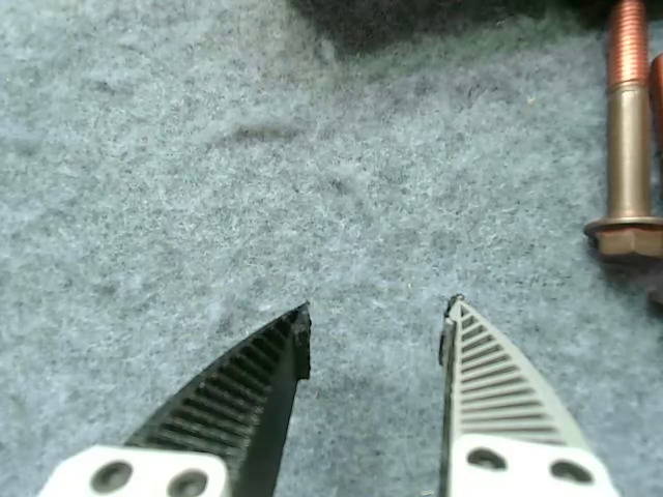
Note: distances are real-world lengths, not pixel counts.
How far are the spot at column 57, row 187 and the spot at column 607, row 287 from each other? Tell me briefly.
It comes to 6.9 inches.
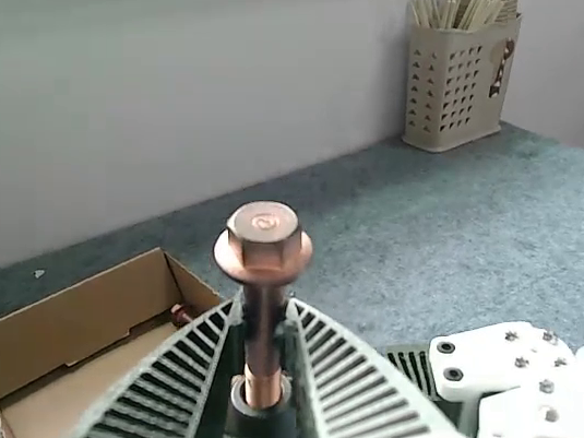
How far are the copper bolt at column 261, row 289 and the beige basket at column 457, row 77 from each other? Tell me briefly.
It comes to 24.0 inches.
